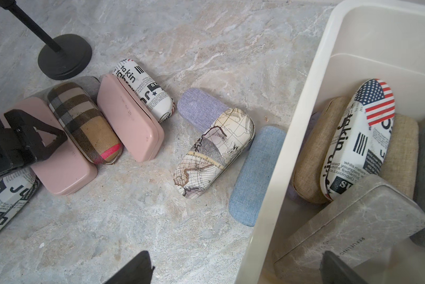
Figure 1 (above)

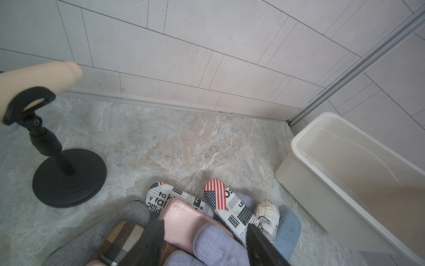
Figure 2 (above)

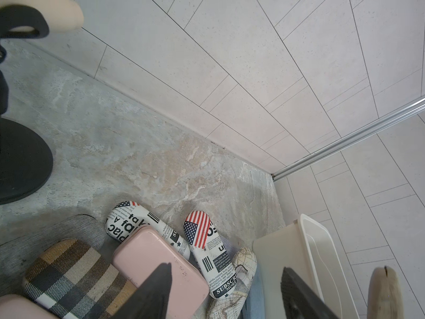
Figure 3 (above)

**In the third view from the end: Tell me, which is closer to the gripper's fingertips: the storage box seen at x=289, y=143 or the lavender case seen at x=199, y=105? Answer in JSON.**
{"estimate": "storage box"}

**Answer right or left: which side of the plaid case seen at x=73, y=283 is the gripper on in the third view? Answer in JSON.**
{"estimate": "right"}

